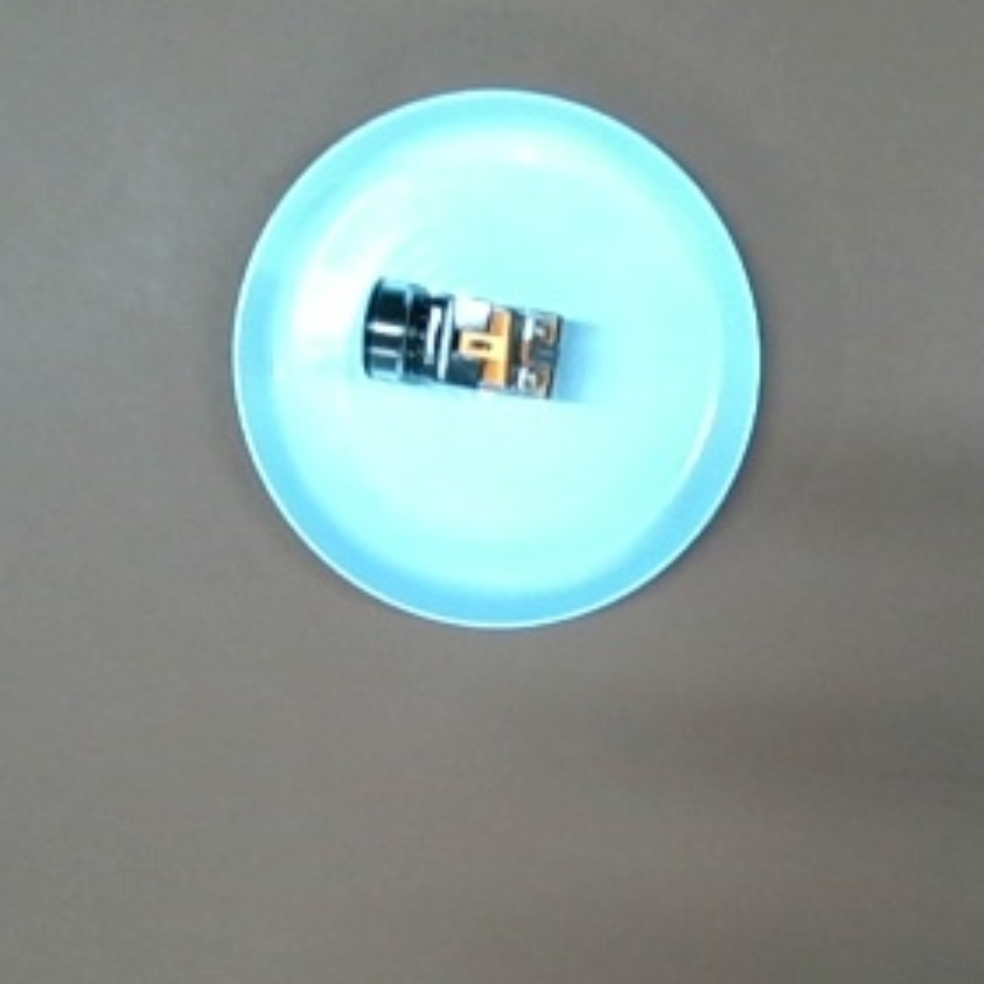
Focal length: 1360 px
Is the width of the light blue plate above 36 centimetres?
Answer: no
